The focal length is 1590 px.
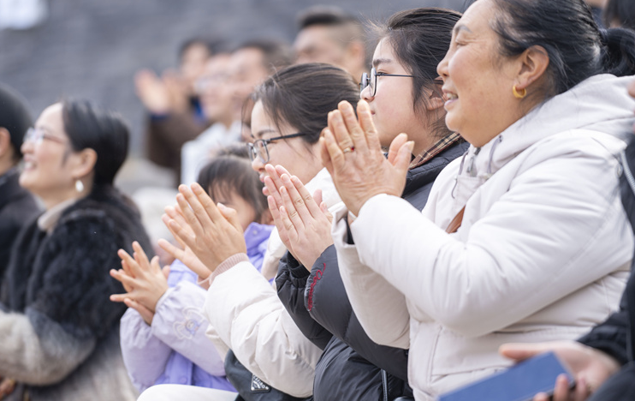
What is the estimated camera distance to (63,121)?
8274 millimetres

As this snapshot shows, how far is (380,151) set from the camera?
3.78m

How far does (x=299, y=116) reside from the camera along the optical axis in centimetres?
608

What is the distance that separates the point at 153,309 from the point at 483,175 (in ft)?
8.83

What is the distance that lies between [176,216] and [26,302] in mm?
2597

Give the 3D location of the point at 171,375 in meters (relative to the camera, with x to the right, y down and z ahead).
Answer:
(-0.59, 0.71, 6.42)

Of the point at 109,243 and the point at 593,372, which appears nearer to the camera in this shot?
the point at 593,372

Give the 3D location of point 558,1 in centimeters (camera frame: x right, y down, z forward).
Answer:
(60, -50, 398)

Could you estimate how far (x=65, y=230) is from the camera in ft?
24.9

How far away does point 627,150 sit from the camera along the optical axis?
136 inches

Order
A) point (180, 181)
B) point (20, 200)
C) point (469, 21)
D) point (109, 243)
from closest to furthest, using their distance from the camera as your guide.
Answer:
1. point (469, 21)
2. point (109, 243)
3. point (20, 200)
4. point (180, 181)

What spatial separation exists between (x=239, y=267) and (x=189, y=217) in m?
0.26

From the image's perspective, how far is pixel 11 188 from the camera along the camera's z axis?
933 centimetres

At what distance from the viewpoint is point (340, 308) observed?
4.36 metres

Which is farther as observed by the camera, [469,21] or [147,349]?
[147,349]

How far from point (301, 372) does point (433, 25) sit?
123 cm

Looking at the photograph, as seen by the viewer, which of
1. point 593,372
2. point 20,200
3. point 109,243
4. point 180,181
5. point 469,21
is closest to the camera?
point 593,372

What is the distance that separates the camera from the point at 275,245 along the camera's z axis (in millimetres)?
5406

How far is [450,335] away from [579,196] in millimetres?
503

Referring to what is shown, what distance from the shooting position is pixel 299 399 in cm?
534

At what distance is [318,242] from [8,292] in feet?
13.0

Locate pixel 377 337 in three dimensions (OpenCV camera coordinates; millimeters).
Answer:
(153, 346, 4033)
